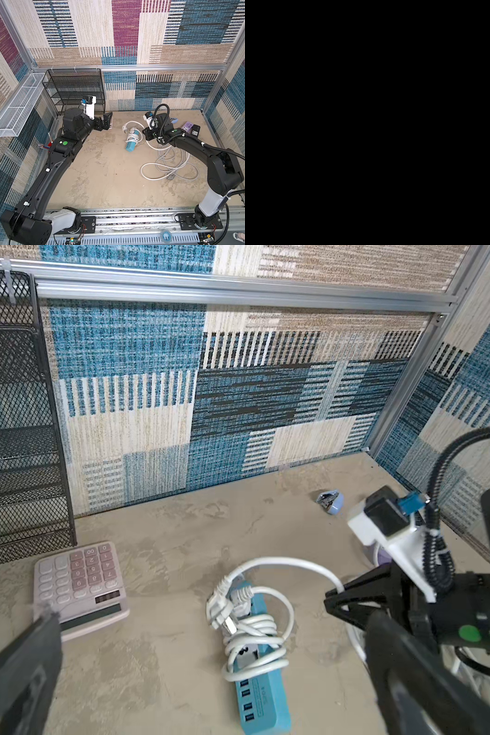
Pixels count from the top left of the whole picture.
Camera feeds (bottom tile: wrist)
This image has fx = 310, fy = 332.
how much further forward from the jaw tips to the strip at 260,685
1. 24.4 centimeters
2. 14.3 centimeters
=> 2. 14.3 centimeters
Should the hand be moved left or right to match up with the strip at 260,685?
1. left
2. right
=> 2. right
